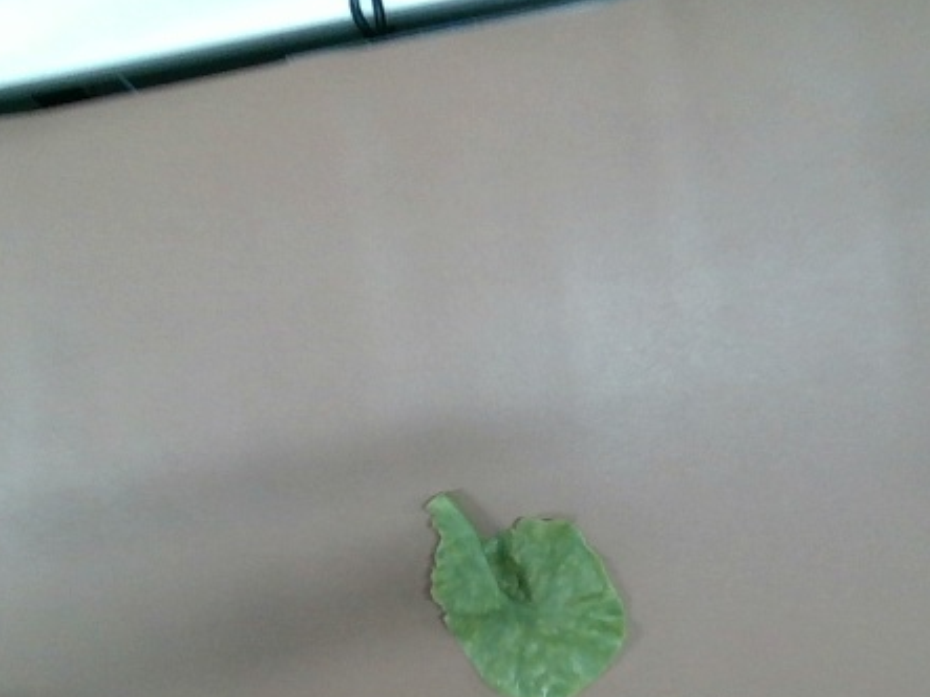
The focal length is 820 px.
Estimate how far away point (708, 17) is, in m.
0.492
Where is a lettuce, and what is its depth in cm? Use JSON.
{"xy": [530, 611], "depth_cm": 50.6}
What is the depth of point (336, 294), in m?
0.507
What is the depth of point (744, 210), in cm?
49.5
